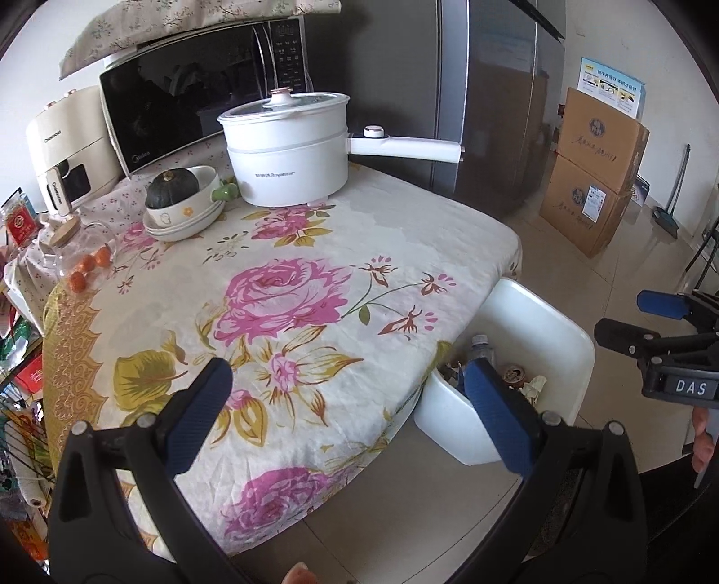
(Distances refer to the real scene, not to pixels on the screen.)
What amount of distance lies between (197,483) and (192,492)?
0.45 inches

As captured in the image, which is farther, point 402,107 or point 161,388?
point 402,107

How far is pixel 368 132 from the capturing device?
1.393ft

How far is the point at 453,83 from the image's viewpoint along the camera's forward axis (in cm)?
41.6

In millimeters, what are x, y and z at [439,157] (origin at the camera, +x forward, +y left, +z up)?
(426, -160, 218)

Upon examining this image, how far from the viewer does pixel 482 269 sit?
33.8cm

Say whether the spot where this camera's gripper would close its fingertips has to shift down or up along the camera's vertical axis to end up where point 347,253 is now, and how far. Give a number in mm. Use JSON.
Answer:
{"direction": "up", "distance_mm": 75}

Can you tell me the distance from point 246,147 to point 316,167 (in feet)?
0.389

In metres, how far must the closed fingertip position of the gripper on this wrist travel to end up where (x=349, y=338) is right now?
0.151

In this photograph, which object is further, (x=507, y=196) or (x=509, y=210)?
(x=509, y=210)

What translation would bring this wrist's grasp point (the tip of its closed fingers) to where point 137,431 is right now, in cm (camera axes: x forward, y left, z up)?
(-7.5, 6.2, -1.0)

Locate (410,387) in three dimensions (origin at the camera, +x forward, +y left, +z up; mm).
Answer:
(238, -58, -97)

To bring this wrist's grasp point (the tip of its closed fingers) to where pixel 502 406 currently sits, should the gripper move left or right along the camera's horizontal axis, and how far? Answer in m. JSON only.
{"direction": "right", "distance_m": 0.052}

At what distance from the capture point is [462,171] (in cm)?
54.6

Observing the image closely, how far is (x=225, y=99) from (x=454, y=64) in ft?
1.563

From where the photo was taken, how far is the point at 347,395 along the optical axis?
0.775 ft

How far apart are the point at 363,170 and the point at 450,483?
26.20 inches

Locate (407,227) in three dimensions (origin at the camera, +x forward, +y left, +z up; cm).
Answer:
(41.0, -9.2, 8.4)

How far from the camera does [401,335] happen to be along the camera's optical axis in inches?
10.90

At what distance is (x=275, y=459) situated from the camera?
0.194 meters

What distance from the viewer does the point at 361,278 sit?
0.339 meters

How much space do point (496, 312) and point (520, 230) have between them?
66.1 cm

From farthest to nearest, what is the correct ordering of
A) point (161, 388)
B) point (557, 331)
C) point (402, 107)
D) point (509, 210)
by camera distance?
1. point (509, 210)
2. point (402, 107)
3. point (557, 331)
4. point (161, 388)

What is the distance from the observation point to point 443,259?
35.5 cm

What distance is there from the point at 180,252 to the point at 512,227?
104.4 centimetres

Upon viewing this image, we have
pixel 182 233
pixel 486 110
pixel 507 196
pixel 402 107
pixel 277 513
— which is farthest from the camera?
pixel 507 196

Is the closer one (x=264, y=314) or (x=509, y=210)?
(x=264, y=314)
